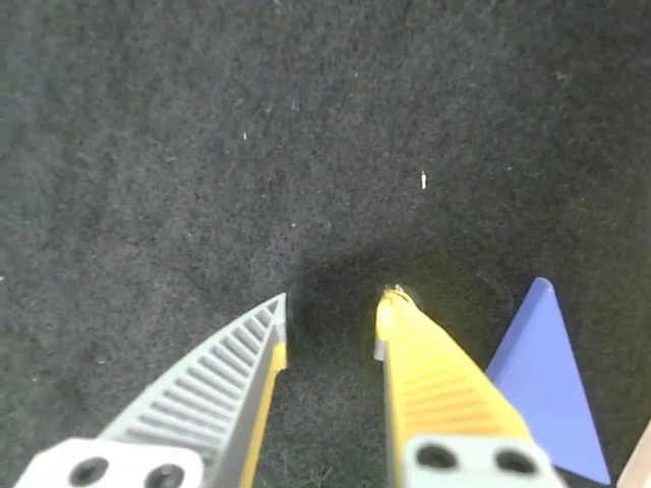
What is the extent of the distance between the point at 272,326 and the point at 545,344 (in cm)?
7.6

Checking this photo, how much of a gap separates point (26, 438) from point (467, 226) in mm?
143

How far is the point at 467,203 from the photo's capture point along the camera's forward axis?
123 mm

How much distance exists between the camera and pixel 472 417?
81mm

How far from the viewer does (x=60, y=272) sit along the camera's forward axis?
128 millimetres

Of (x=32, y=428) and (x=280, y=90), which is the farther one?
(x=32, y=428)

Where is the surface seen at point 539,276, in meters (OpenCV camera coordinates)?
(0.062, 0.010, 0.127)

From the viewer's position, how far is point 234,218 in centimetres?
12.5

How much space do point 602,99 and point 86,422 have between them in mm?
168

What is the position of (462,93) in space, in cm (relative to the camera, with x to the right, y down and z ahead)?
(3.7, -3.7, 11.8)

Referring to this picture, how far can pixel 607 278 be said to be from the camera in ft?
0.418

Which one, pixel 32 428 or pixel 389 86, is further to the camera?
pixel 32 428

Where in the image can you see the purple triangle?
[539,381]

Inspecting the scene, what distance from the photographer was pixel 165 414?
0.280ft

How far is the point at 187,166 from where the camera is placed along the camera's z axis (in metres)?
0.122

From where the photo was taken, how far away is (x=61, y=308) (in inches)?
5.13

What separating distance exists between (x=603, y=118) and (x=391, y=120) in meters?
0.054
